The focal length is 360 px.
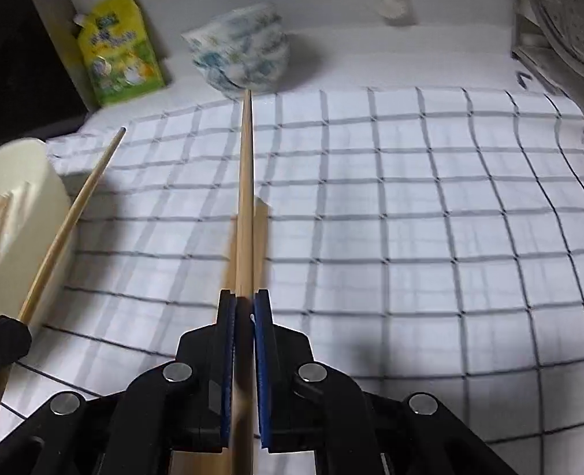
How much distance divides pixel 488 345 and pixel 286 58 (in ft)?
1.192

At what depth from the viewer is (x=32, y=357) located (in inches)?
8.29

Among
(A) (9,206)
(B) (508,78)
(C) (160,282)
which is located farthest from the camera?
(B) (508,78)

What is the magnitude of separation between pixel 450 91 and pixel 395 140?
0.076m

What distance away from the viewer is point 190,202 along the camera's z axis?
0.297m

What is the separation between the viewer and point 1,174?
321 mm

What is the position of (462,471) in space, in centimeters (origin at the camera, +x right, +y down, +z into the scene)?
(3.6, 4.7, 5.4)

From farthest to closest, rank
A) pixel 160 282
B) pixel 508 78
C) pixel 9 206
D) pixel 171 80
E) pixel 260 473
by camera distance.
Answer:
1. pixel 171 80
2. pixel 508 78
3. pixel 9 206
4. pixel 160 282
5. pixel 260 473

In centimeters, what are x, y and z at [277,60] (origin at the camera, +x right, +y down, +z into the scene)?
(-1.2, -20.1, 37.2)

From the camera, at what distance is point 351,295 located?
0.216 meters

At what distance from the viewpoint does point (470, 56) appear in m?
0.411

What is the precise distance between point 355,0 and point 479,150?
277 millimetres

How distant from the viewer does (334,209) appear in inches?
10.47

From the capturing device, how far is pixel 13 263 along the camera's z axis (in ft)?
0.609

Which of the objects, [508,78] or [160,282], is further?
[508,78]

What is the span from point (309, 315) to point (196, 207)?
0.464ft

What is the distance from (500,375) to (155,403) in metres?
0.182

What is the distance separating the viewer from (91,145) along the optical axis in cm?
39.9

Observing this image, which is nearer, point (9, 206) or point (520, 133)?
point (520, 133)

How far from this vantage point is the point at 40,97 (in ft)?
1.508

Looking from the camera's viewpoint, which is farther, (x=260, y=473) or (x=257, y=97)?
(x=257, y=97)

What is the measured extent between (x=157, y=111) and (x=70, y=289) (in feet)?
0.956

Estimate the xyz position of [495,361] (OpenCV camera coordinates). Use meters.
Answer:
(0.118, 0.070, 0.170)
